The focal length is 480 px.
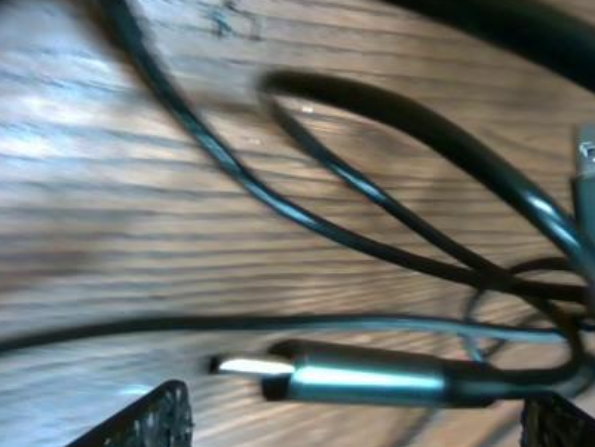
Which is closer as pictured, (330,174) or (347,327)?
(330,174)

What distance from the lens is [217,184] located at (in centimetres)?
13.3

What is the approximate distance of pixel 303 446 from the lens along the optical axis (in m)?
0.175

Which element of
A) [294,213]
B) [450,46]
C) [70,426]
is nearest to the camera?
[70,426]

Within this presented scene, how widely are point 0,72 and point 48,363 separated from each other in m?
0.065

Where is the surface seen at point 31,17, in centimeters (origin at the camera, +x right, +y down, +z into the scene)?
(-5.2, -4.1, 10.4)

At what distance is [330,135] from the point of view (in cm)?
15.0

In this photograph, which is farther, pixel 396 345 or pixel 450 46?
pixel 396 345

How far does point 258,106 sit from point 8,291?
7.3 cm

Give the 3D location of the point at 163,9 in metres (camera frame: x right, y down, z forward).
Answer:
(-0.030, -0.049, 0.116)

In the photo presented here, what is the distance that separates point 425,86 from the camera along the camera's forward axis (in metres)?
0.167

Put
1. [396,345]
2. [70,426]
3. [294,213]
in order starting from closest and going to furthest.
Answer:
[70,426] < [294,213] < [396,345]

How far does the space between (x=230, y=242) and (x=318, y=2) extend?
0.235ft

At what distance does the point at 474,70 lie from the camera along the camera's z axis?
0.590 feet

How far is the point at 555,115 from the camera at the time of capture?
221mm

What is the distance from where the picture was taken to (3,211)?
108 mm

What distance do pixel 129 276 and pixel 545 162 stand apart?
0.195 metres

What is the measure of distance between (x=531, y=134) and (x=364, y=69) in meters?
0.107

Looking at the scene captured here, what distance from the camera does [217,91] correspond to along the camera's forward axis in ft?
0.417

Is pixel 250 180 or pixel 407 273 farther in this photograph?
pixel 407 273

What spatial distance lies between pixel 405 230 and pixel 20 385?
0.411 ft

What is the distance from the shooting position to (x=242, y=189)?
13.7 centimetres

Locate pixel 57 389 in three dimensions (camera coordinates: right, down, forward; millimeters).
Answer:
(-57, 40, 123)
